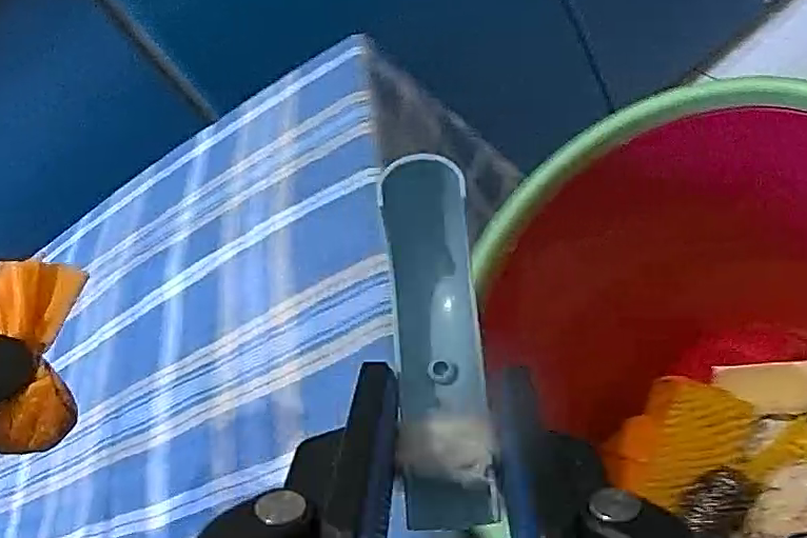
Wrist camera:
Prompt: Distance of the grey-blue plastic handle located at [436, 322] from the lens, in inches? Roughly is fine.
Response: 5

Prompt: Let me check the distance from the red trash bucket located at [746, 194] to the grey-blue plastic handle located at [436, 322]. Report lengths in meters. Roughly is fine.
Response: 0.26

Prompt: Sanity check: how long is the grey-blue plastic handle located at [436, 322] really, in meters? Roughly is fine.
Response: 0.07

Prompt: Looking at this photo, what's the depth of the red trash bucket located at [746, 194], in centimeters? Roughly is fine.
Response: 32

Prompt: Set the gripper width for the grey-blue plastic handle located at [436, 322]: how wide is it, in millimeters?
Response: 16

